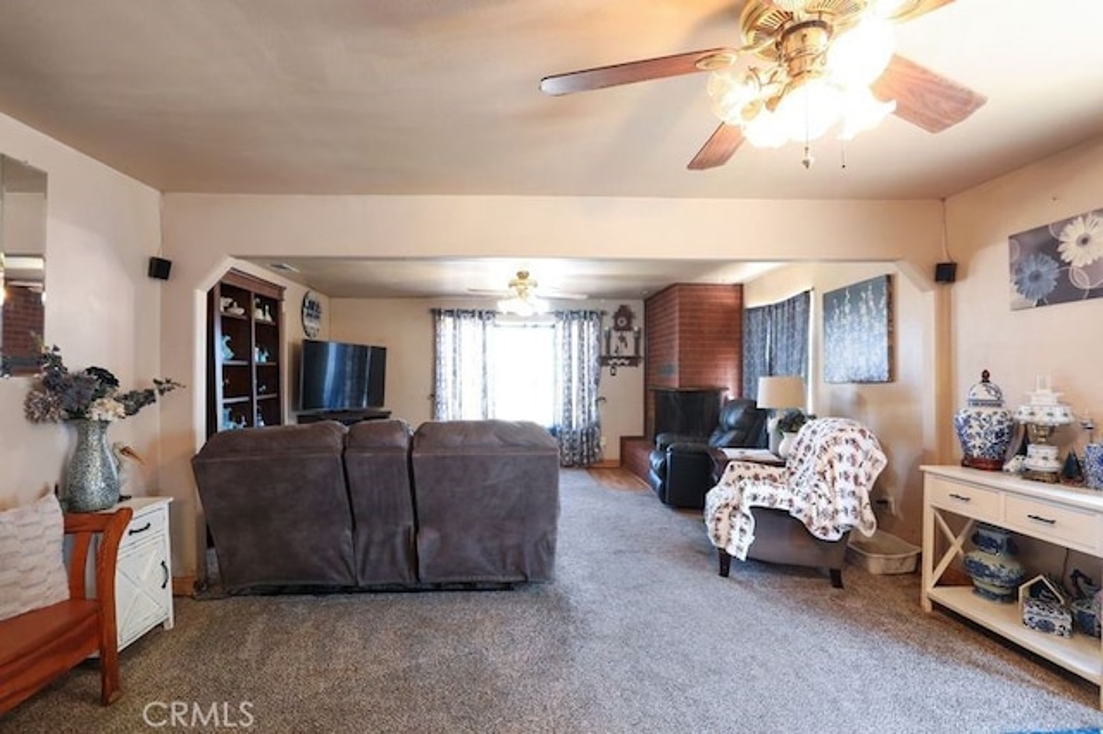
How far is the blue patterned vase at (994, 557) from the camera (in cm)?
249.2
